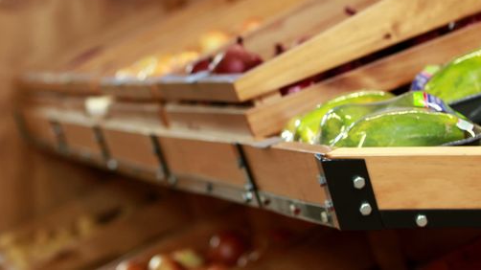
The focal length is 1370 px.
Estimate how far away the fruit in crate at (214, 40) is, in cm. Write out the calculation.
Opposite edges: (200, 49), (234, 35)
Physical span ~ 9.1 cm
Span in the image = sqrt((234 - 200)**2 + (49 - 35)**2) = 37 px
Distance from the camera = focal length * physical span / span in the image = 1370 * 9.1 / 37 = 336.9 cm
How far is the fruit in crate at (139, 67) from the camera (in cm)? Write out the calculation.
Opposite edges: (116, 78), (159, 59)
Physical span ~ 11.7 cm
Span in the image = sqrt((159 - 116)**2 + (78 - 59)**2) = 47 px
Distance from the camera = focal length * physical span / span in the image = 1370 * 11.7 / 47 = 341.0 cm
